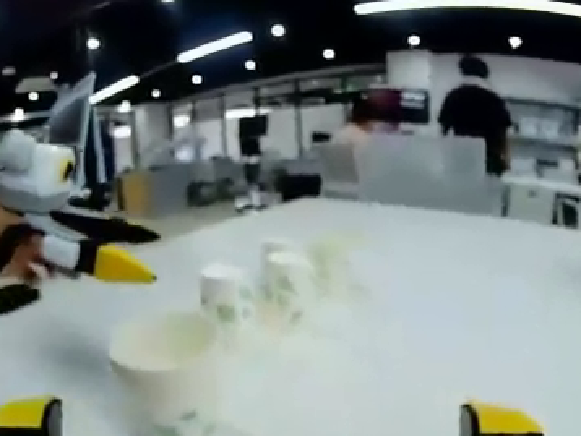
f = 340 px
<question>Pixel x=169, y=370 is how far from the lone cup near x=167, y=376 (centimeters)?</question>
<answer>I get 0.5cm.</answer>
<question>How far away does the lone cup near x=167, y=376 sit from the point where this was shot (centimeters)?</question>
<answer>Its depth is about 16.3cm.</answer>
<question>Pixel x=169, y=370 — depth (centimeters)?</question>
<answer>Estimated at 16.3cm.</answer>
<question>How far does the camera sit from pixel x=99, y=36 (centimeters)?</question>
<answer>Close to 350.4cm.</answer>
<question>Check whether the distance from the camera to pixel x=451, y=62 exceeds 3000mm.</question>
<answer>yep</answer>
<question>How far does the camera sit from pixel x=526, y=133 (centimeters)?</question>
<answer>Roughly 376.9cm from the viewpoint.</answer>
